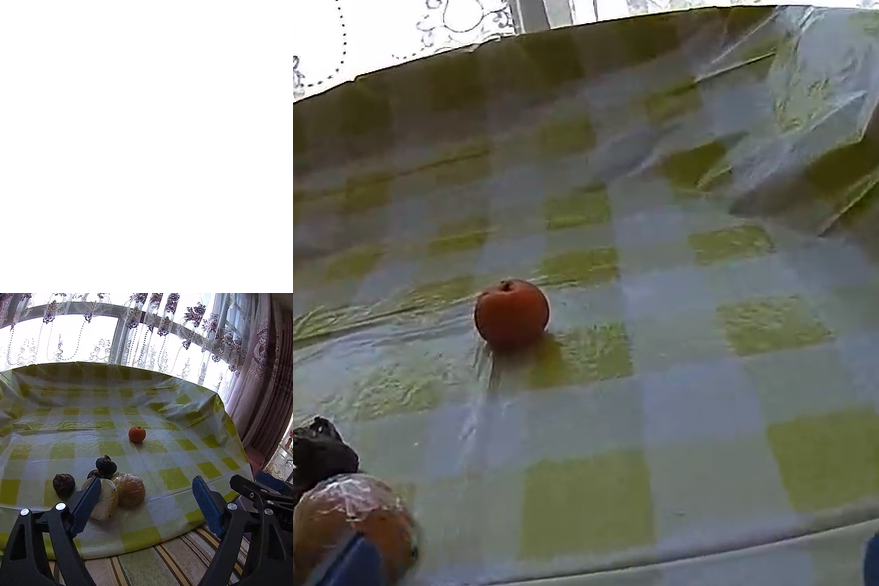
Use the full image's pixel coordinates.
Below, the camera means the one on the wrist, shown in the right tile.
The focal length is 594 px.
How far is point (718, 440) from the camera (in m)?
0.27
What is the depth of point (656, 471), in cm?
26.4
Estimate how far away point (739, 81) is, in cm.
52.5
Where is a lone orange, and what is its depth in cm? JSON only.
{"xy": [513, 312], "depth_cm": 34.6}
